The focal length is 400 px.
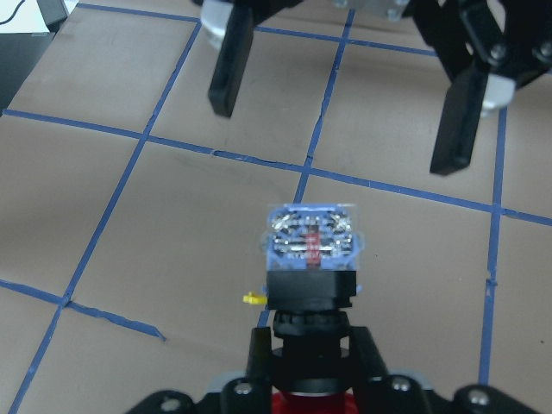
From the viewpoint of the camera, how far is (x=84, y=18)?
27.28 inches

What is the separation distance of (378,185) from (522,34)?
0.363 meters

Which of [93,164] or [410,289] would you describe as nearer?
[410,289]

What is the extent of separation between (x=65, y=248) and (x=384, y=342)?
408 mm

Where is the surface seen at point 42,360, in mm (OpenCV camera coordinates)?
(-270, 174, 456)

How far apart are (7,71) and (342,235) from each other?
732 mm

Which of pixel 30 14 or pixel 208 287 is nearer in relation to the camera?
pixel 208 287

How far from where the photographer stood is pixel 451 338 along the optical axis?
0.434m

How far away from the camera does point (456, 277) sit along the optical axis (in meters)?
0.460

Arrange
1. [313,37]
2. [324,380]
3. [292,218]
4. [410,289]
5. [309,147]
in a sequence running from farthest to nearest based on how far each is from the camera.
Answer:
1. [313,37]
2. [309,147]
3. [410,289]
4. [292,218]
5. [324,380]

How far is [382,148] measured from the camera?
1.768 feet

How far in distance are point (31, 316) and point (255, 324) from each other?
27.2 cm

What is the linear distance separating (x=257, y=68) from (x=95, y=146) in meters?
0.266

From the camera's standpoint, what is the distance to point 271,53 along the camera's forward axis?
2.053 ft

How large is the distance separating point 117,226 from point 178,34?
0.343 meters

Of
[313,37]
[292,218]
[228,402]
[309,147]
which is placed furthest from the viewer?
[313,37]

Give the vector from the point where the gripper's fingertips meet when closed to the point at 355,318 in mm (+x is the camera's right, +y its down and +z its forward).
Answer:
(75, 66, 290)

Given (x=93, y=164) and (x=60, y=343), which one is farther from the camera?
(x=93, y=164)

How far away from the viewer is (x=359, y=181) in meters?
0.521

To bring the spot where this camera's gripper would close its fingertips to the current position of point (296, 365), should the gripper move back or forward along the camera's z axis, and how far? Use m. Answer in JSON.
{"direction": "back", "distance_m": 0.026}

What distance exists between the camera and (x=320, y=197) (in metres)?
0.515

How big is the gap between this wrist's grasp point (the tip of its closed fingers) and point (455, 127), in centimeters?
10.9

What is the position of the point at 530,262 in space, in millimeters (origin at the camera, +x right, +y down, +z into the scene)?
(292, 62, 461)

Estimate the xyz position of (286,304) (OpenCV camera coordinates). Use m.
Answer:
(0.003, 0.034, 0.139)

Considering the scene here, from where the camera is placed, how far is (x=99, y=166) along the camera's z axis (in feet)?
1.846

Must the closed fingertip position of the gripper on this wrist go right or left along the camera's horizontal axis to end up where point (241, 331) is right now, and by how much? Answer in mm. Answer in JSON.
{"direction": "left", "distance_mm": 54}

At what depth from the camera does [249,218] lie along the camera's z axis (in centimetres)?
51.0
